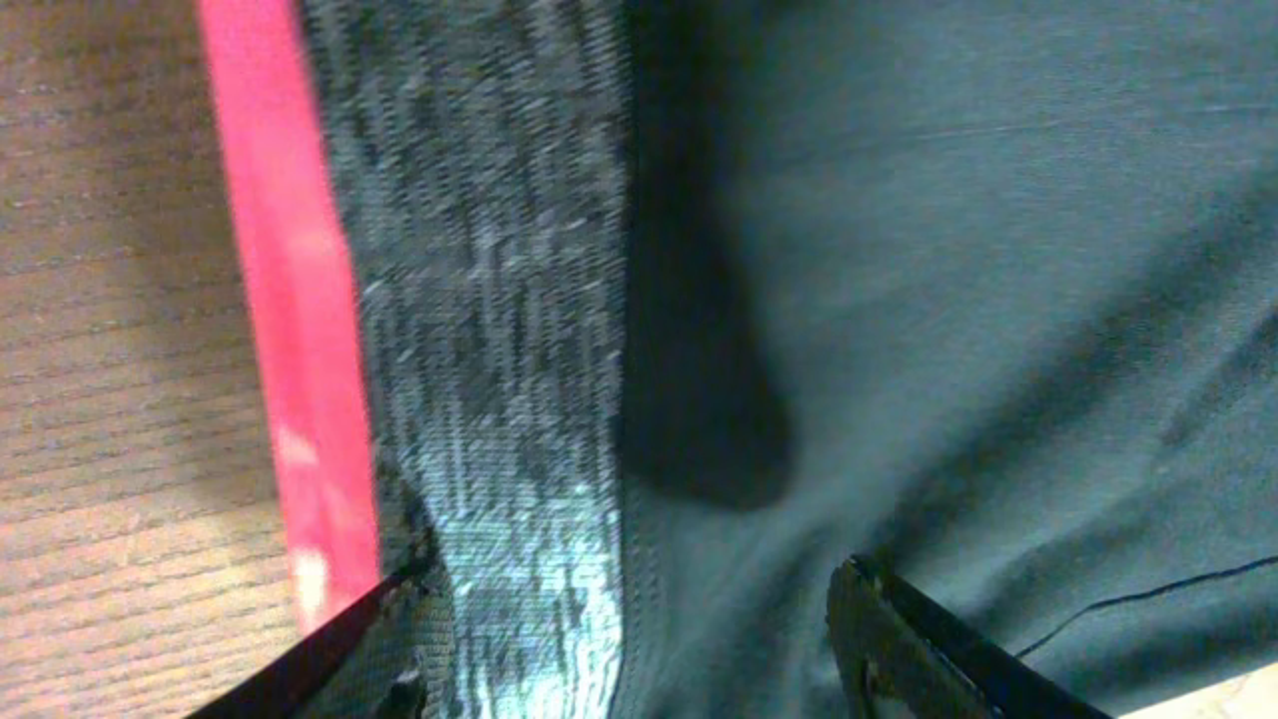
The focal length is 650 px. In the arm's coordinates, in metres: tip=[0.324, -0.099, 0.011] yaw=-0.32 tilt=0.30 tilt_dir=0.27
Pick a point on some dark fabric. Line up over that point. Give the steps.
Dark fabric: at (955, 198)
Where the gripper would land: (611, 522)
Error right in the image ~ 0.060 m
Error up in the image ~ 0.055 m
Image right, in the arm's axes = (cos(yaw), sin(yaw)) = (cos(-0.32), sin(-0.32)) = (0.949, -0.315)
Image up, in the arm's axes = (-sin(yaw), cos(yaw)) = (0.315, 0.949)
Move = error right * image right + error up * image up = 0.060 * (0.949, -0.315) + 0.055 * (0.315, 0.949) = (0.074, 0.033) m
Goal = tip + move = (0.324, -0.099) + (0.074, 0.033) = (0.398, -0.066) m
Length of the move = sqrt(0.074**2 + 0.033**2) = 0.081 m
Lined up to begin with (within 0.02 m)? 0.081 >= 0.02, so no
